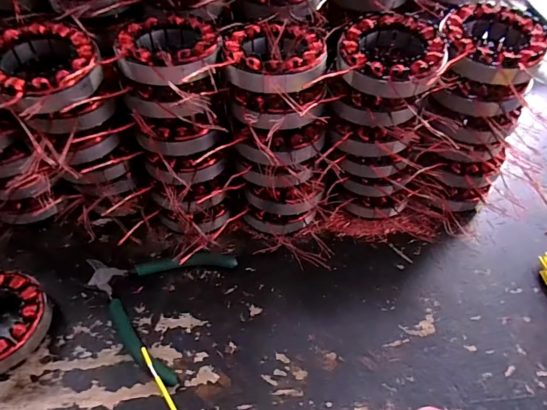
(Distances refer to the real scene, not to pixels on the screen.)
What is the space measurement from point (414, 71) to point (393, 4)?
5.42 inches

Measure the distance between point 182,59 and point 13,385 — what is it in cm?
29.9

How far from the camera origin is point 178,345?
1.151 feet

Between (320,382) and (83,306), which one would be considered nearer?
(320,382)

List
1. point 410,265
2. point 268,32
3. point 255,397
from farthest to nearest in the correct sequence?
point 410,265 → point 268,32 → point 255,397

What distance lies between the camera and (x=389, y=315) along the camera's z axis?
37.7 cm

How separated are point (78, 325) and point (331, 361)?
23.1 centimetres

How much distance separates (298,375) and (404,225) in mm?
204

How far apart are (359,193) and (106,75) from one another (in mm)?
270

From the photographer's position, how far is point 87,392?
323 mm

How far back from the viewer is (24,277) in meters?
0.356

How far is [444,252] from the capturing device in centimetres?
42.3

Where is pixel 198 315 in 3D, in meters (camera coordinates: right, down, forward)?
(-0.070, 0.104, 0.371)

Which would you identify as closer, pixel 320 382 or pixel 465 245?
pixel 320 382

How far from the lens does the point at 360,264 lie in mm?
410

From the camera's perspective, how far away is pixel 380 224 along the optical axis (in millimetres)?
442

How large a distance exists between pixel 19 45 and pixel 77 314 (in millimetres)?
237

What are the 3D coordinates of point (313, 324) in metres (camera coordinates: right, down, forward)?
(0.037, 0.111, 0.368)

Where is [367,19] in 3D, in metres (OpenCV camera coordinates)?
(0.083, -0.165, 0.351)

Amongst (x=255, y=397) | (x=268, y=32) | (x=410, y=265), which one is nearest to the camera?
(x=255, y=397)

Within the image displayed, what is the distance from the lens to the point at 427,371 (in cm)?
34.2

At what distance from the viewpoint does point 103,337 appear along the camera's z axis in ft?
1.159

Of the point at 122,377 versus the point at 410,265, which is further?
the point at 410,265
